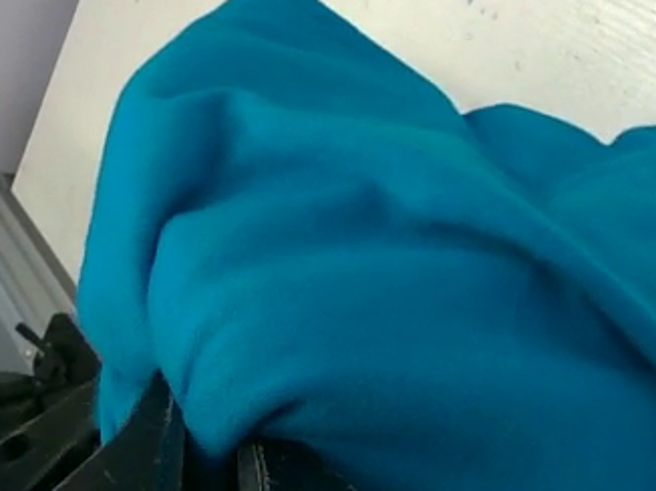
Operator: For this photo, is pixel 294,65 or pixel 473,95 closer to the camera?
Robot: pixel 294,65
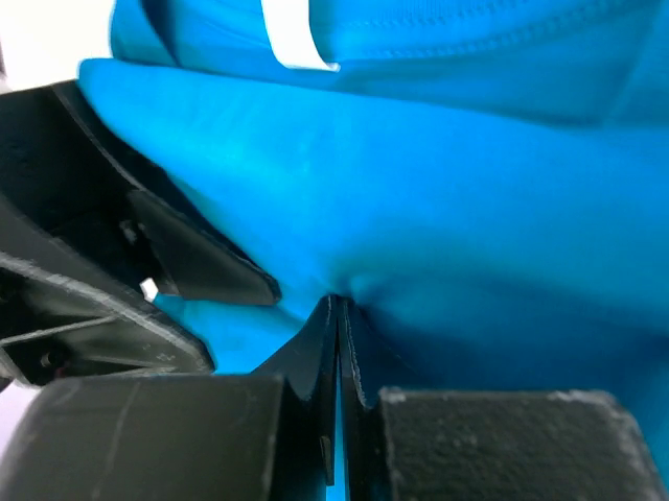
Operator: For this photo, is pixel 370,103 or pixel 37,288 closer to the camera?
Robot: pixel 370,103
